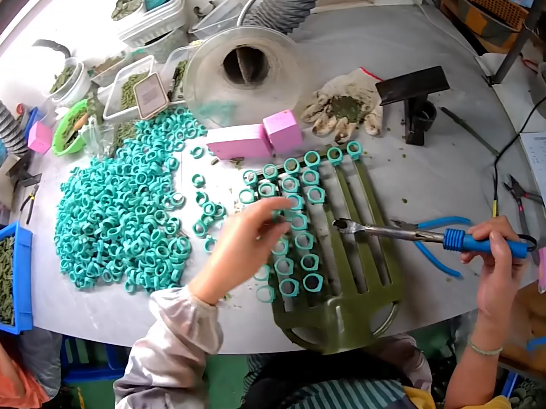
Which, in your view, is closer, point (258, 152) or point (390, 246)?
point (390, 246)

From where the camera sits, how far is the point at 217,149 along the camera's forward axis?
49.8 cm

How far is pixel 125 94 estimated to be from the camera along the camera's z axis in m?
0.67

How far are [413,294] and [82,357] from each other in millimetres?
1846

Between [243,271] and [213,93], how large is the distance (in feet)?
1.43

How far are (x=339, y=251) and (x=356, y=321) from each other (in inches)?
4.31

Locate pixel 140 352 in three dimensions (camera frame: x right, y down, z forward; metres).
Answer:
(-0.171, 0.195, 0.281)

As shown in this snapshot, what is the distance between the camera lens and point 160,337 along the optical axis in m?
0.28

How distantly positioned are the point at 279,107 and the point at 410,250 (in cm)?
34.8

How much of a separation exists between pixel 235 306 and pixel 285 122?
32.7 centimetres

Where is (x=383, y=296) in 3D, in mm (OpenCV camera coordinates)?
(166, 137, 358)

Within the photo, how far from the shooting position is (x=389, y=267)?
37.3 centimetres

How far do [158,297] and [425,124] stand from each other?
0.54 m

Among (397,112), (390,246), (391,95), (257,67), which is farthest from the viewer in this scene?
(257,67)

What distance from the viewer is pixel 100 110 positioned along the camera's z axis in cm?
60.6

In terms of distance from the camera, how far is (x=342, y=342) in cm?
33.1

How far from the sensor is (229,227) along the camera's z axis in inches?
12.61

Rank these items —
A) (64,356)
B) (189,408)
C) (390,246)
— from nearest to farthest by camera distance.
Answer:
(189,408) < (390,246) < (64,356)

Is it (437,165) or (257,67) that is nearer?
(437,165)

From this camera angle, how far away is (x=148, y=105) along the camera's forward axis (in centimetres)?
55.9

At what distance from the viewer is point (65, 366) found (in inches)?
31.36

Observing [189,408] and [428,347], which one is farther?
[428,347]

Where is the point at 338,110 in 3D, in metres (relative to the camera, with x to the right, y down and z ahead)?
(0.131, -0.185, 0.495)
